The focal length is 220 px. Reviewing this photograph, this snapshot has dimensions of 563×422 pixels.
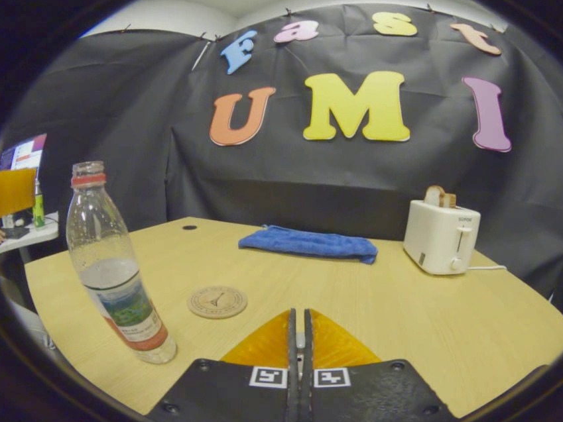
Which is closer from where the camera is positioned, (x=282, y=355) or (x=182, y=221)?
(x=282, y=355)

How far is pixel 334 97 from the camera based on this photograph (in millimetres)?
636

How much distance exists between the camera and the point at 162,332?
149 millimetres

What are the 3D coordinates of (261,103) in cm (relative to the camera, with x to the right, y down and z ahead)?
(-9.7, -52.0, 79.1)

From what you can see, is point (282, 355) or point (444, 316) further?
point (444, 316)

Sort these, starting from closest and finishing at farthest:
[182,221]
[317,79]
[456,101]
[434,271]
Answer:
[434,271] < [456,101] < [317,79] < [182,221]

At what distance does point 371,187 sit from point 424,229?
24.3 centimetres

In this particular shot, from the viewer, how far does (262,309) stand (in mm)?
278

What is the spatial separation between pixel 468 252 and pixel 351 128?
0.540 metres

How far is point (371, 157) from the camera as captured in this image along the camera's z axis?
1.951 ft

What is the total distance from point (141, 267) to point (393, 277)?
539 mm

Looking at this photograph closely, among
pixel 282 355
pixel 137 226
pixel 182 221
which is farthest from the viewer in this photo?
pixel 137 226

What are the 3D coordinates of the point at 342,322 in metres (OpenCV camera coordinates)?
(0.079, 0.172, 0.242)

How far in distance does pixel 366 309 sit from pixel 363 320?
33mm

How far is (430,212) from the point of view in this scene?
385 mm

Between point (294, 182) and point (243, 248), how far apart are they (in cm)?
31.6

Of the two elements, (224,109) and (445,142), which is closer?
(445,142)

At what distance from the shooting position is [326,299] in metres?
0.307

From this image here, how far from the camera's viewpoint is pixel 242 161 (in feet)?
2.709

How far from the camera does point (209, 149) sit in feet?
3.005

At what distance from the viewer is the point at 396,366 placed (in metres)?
0.056

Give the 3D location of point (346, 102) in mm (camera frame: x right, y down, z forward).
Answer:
(211, -430, 617)

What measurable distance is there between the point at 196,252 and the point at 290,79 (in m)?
0.804
